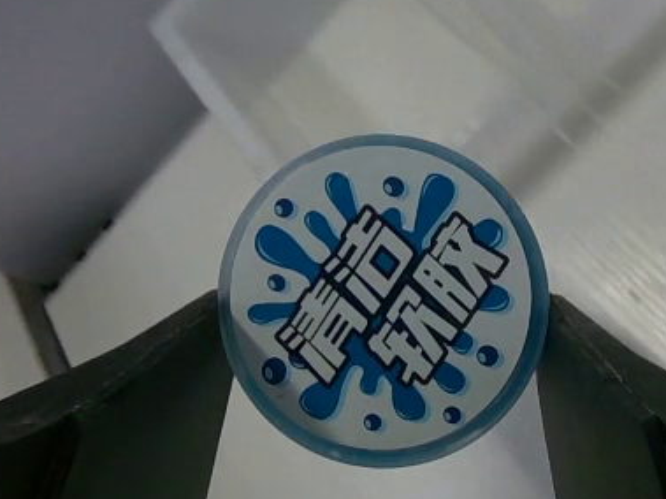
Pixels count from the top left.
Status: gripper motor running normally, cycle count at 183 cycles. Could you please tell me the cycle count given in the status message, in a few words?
183 cycles

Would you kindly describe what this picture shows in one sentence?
A gripper with dark fingers holds a round, blue-edged container with Chinese writing and blue splash designs above a pale surface, near a translucent box or tray.

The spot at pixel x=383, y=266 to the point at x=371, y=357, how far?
About 0.017 meters apart.

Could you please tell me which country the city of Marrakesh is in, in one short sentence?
Marrakesh is in Morocco.

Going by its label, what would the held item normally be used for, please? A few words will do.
Cleaning up dust and dirt

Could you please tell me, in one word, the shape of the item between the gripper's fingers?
Round

